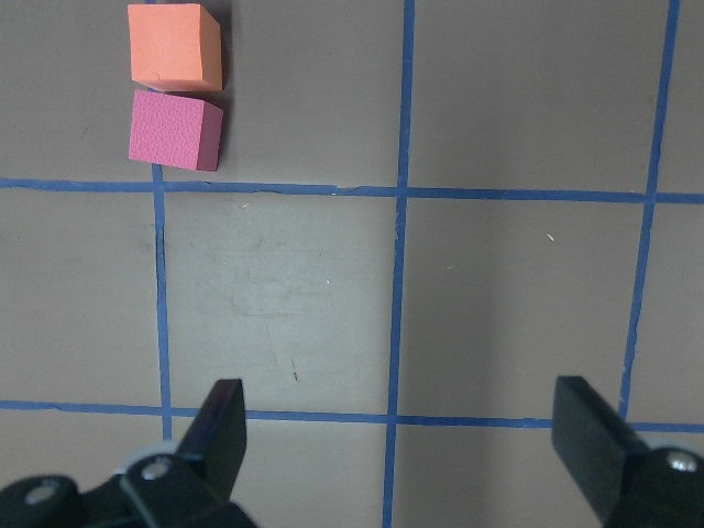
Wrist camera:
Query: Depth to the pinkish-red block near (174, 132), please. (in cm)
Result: About 44cm.
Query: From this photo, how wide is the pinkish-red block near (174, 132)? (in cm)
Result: About 8cm.
